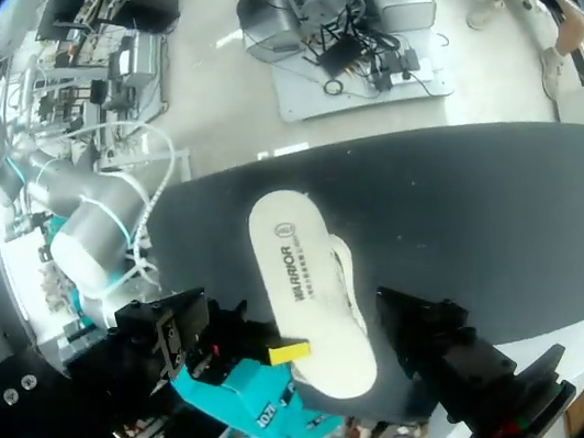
Question: Let me check the distance from the spot at pixel (223, 390) to the spot at pixel (250, 229). In m, please.
Answer: 0.729

Question: Let me check the distance from the spot at pixel (125, 221) to the spot at pixel (414, 277). In m, please.
Answer: 0.424

Question: Let me check the distance from the spot at pixel (429, 131) to the spot at pixel (288, 113). In m, please.
Answer: 0.873

